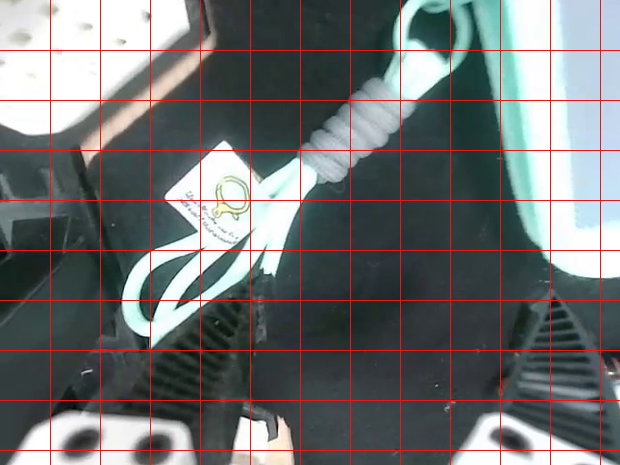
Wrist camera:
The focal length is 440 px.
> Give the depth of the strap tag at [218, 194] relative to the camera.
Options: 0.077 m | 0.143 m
0.143 m
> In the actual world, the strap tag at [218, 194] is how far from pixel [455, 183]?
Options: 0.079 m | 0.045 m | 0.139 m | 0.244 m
0.079 m
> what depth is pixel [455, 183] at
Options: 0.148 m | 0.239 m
0.148 m
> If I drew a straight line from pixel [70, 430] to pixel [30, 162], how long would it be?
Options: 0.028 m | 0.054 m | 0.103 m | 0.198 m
0.103 m
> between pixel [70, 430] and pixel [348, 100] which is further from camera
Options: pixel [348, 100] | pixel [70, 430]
pixel [348, 100]
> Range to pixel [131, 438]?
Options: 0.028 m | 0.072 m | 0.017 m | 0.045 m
0.072 m
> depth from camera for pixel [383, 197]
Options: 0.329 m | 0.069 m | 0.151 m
0.151 m
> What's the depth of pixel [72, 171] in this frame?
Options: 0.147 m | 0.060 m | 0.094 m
0.147 m
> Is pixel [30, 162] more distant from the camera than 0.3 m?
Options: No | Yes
No
